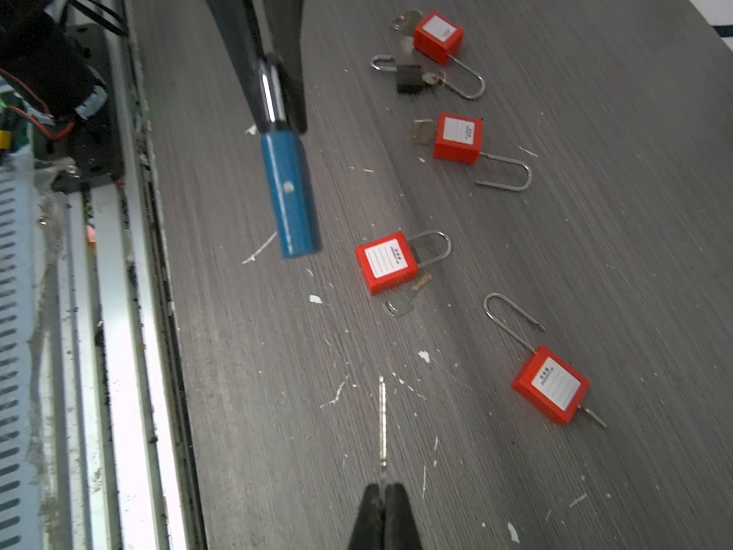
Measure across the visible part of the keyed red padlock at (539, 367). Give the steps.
True size ≈ 4.2 cm
Edge pixels: (513, 389), (554, 355)
Apparent size = √((554 − 513)² + (389 − 355)²) = 53 px
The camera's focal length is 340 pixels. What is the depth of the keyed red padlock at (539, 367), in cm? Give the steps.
Distance from the camera = focal length × true size ÷ apparent size = 340 × 4.2 ÷ 53 = 26.9 cm
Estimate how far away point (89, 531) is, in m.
0.23
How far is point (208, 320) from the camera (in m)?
0.29
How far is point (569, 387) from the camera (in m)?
0.27
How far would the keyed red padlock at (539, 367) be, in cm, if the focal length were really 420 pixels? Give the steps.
Distance from the camera = focal length × true size ÷ apparent size = 420 × 4.2 ÷ 53 = 33.3 cm
